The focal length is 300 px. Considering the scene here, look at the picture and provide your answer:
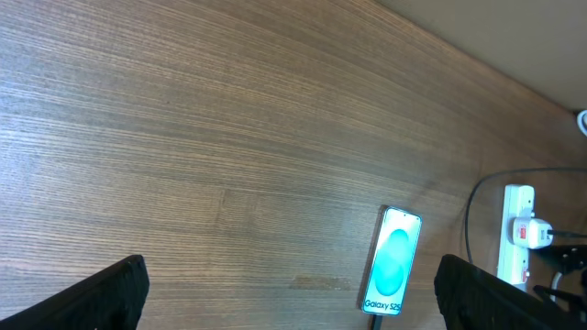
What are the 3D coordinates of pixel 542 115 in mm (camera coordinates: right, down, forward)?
(499, -101, 590)

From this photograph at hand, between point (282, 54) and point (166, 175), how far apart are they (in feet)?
0.621

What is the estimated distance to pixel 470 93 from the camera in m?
0.495

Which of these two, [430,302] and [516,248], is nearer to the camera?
[430,302]

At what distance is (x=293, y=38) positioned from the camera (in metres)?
0.355

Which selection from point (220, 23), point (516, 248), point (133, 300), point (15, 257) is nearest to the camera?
point (133, 300)

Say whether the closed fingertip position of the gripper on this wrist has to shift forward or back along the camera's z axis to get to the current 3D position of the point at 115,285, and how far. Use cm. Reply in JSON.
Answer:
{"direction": "back", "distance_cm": 1.8}

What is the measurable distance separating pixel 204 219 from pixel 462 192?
41.3cm

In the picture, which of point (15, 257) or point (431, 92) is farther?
point (431, 92)

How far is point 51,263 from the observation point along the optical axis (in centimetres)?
25.8

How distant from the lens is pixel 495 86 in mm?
524

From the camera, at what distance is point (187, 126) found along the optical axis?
1.002ft

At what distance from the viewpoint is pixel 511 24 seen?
16.13 inches

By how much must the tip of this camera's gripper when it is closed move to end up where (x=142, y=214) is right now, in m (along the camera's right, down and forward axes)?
(-0.147, 0.014, 0.193)

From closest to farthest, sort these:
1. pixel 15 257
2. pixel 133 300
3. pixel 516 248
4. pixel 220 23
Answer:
pixel 133 300
pixel 15 257
pixel 220 23
pixel 516 248

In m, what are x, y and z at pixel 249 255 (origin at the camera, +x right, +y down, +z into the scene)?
(-0.050, 0.100, 0.334)

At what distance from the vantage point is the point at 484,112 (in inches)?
20.17

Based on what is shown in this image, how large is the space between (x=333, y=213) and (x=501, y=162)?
0.366 m

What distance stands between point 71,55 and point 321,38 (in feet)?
0.866

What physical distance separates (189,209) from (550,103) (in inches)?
28.42

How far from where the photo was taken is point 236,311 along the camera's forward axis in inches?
12.91

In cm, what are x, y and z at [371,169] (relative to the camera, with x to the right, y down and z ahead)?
(10.5, 0.4, 40.6)

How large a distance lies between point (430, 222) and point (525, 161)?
10.86 inches

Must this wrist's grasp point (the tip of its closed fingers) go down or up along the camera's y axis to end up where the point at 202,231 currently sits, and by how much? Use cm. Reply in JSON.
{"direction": "down", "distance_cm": 3.5}

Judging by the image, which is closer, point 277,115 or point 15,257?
point 15,257

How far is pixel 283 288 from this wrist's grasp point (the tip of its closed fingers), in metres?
0.280

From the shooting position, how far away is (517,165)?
55.7cm
